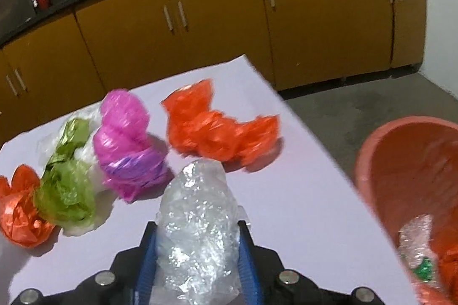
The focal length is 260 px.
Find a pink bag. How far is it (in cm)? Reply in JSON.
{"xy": [127, 148], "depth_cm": 23.6}
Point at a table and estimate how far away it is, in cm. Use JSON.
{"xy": [304, 195], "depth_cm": 20.9}
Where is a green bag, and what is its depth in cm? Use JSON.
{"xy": [68, 186], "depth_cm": 24.4}
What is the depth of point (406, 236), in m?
0.304
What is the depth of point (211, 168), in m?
0.115
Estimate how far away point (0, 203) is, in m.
0.212
